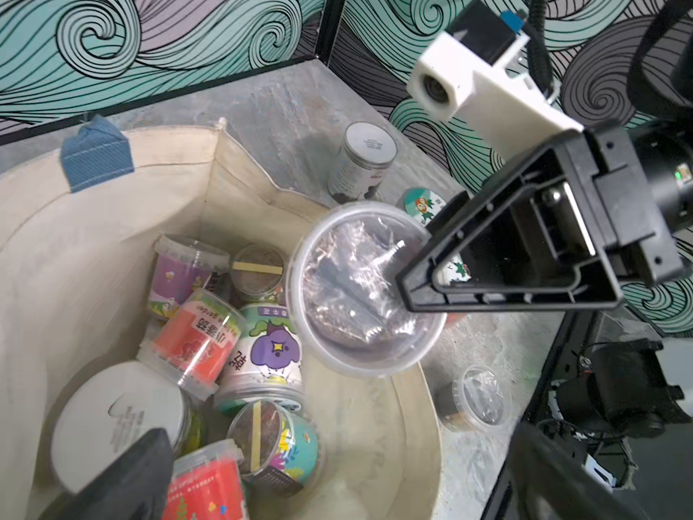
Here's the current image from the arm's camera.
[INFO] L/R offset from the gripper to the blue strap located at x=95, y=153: 5.8 inches to the left
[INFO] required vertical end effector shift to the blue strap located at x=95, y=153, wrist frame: 1.6 inches up
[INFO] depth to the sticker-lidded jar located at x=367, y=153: 19.8 inches
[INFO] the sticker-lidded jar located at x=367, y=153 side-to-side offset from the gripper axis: 1.6 inches to the right
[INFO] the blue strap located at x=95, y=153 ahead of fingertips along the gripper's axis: 5.7 inches
